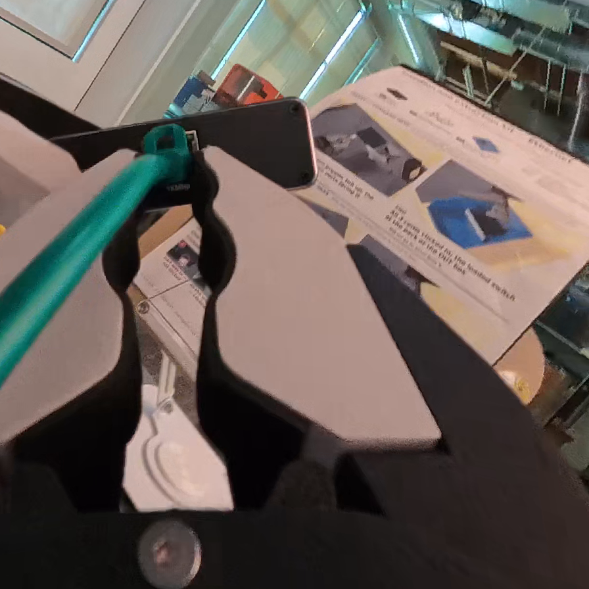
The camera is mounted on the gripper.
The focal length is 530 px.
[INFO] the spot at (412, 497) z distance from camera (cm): 6.9
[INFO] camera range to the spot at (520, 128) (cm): 61.9
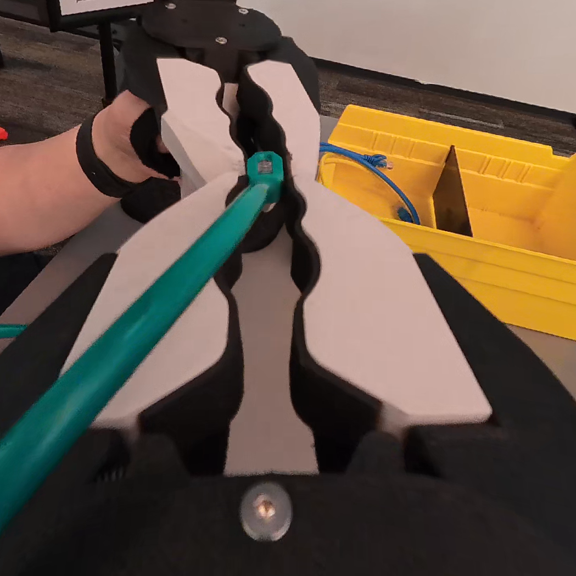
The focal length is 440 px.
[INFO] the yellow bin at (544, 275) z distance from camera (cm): 39.1
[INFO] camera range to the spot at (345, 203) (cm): 11.0
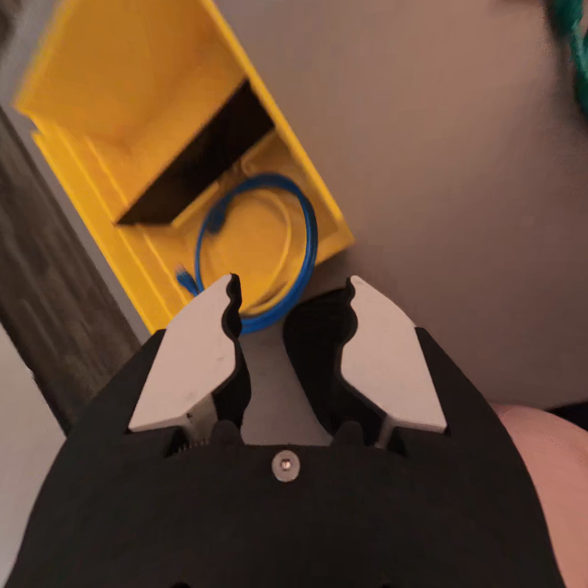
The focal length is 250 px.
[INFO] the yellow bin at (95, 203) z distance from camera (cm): 26.0
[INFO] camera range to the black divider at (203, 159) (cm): 24.6
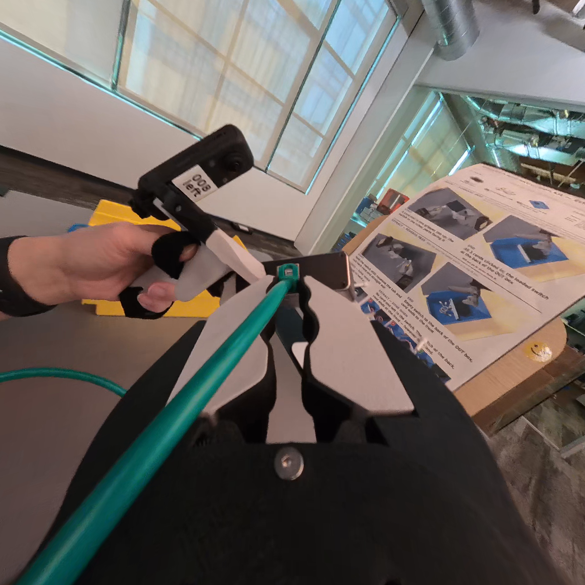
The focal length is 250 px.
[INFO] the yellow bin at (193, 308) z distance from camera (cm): 45.5
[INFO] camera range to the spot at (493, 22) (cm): 231.1
